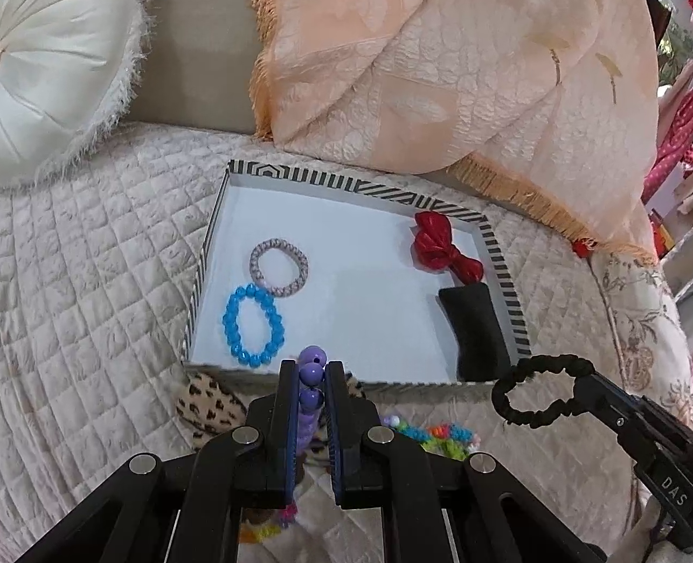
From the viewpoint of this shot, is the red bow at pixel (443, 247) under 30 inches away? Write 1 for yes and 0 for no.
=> 1
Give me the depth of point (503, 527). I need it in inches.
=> approximately 1.9 inches
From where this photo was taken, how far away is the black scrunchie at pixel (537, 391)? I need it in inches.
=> approximately 13.0 inches
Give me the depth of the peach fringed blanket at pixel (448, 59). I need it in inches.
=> approximately 13.5 inches
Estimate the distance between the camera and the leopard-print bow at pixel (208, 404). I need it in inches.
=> approximately 7.7 inches
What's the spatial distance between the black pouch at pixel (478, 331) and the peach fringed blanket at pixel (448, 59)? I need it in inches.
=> approximately 13.1 inches
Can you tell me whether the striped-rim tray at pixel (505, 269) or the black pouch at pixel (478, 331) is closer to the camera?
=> the black pouch
